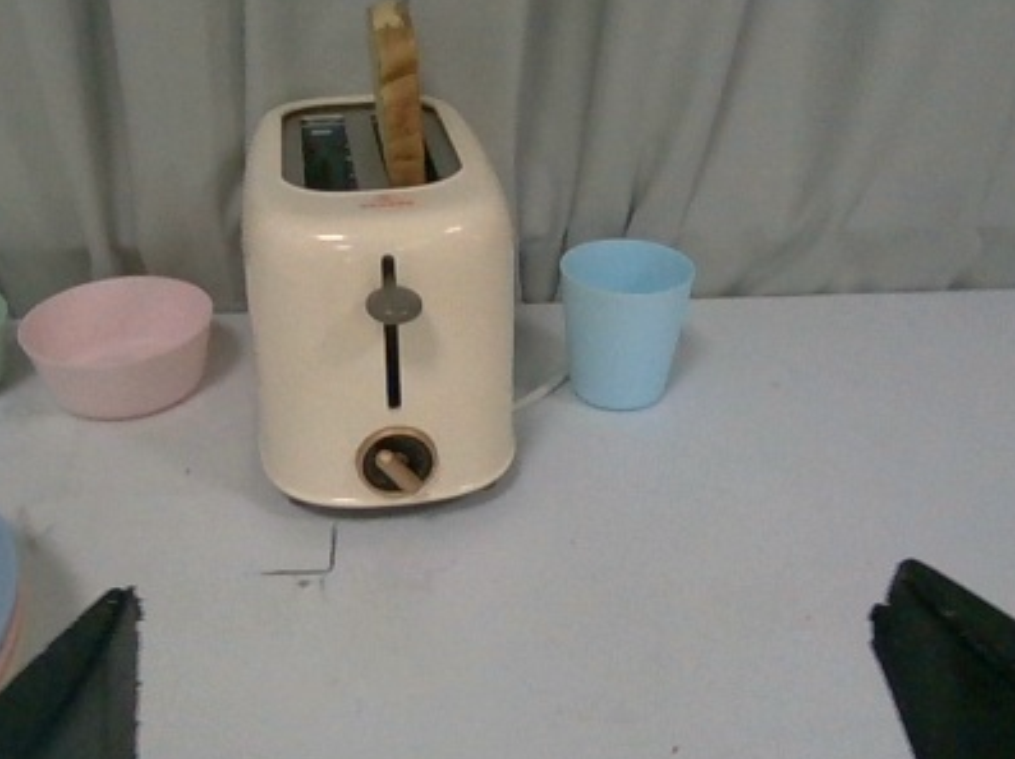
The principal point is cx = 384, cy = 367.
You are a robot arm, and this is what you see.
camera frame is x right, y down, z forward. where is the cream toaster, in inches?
-0.1, -1.3, 17.3

